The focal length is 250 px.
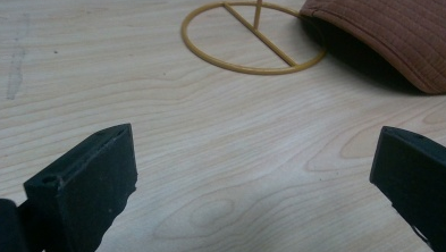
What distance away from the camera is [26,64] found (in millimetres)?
216

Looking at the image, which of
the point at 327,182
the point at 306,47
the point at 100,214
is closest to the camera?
the point at 100,214

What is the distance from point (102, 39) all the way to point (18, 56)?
2.81 inches

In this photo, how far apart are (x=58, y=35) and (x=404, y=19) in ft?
1.049

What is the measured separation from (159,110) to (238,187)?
0.084 meters

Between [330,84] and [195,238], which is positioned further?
[330,84]

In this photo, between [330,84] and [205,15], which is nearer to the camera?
[330,84]

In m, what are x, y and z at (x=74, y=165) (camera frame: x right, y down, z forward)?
(-0.038, 0.010, 0.063)

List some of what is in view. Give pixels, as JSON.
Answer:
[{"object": "yellow wire stand", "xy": [253, 37]}]

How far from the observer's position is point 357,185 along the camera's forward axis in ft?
0.483

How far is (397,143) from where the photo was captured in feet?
0.259

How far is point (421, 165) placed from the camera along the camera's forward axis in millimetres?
70

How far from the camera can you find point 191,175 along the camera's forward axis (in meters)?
0.149

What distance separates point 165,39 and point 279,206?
0.664 ft

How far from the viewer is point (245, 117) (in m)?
0.184

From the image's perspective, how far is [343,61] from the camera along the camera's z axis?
244 millimetres

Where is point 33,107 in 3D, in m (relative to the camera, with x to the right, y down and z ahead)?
(-0.138, -0.014, 0.182)

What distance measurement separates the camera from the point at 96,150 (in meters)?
0.071
